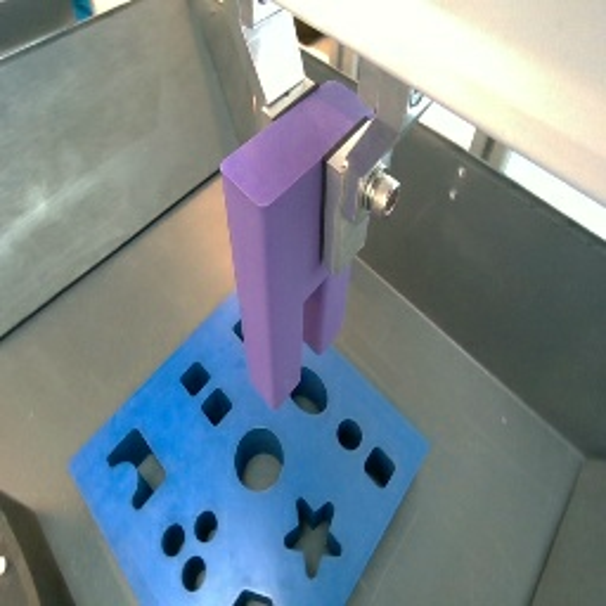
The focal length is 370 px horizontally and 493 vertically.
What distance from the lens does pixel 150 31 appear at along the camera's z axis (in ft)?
1.683

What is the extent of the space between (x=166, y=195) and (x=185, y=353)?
0.237 meters

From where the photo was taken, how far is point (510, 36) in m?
0.061

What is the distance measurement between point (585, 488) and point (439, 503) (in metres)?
0.136

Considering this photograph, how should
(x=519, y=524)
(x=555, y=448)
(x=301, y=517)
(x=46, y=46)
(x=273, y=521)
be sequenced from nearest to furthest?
1. (x=273, y=521)
2. (x=301, y=517)
3. (x=519, y=524)
4. (x=555, y=448)
5. (x=46, y=46)

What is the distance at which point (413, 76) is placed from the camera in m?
0.073

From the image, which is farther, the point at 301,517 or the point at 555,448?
the point at 555,448

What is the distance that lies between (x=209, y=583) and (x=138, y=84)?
47.6cm

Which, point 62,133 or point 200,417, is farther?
point 62,133

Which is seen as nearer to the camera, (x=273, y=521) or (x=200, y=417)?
(x=273, y=521)

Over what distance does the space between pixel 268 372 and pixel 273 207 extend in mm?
68

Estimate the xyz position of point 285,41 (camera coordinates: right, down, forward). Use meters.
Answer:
(-0.004, -0.066, 0.123)

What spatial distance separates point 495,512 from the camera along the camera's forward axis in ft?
1.160

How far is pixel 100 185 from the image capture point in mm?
485

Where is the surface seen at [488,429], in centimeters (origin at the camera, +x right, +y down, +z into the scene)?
(20.5, 10.1, 39.1)

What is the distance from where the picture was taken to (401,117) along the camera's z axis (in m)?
0.100

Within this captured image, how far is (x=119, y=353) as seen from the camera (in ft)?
1.411

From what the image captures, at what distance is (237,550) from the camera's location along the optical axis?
0.291m

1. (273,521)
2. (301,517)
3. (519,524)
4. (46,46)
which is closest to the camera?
(273,521)

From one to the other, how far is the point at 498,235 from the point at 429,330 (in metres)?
0.123

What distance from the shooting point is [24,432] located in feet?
1.265

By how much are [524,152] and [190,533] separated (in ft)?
1.013

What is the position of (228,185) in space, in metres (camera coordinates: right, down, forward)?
(-0.021, -0.027, 0.115)
